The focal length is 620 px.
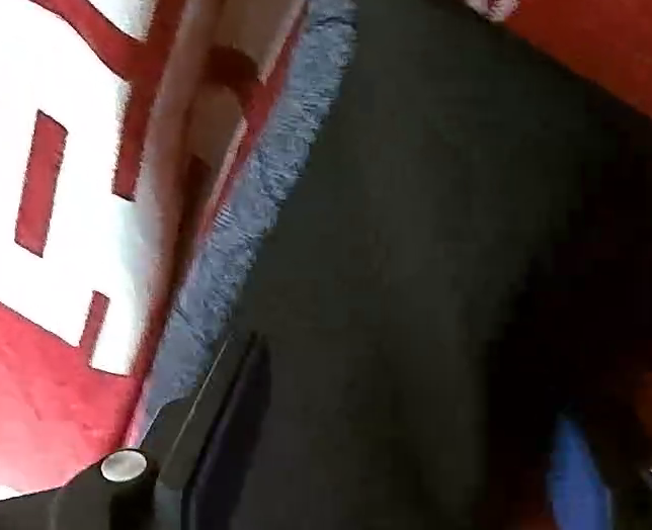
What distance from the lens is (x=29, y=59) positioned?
244 millimetres

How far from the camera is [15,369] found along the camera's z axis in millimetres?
351

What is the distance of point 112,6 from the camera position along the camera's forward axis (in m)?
0.230

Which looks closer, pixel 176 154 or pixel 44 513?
pixel 44 513

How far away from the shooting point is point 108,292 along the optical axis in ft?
1.029

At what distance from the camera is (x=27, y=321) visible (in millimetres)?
328

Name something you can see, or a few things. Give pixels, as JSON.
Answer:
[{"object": "pants", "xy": [459, 228]}, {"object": "waistband", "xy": [266, 167]}]

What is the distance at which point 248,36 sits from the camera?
275 mm

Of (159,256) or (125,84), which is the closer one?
(125,84)

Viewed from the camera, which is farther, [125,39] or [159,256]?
[159,256]

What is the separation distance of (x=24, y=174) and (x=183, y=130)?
8.3cm

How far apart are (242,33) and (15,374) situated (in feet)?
0.819

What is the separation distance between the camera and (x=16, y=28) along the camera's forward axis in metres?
0.236

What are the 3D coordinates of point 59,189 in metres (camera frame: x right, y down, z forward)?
(-0.129, -0.033, 0.280)

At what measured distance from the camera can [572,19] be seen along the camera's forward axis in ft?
0.408

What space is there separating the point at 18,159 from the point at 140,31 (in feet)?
0.298

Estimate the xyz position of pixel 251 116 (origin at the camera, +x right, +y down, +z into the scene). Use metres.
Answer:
(-0.035, -0.068, 0.284)

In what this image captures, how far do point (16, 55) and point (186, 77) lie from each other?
0.263 ft
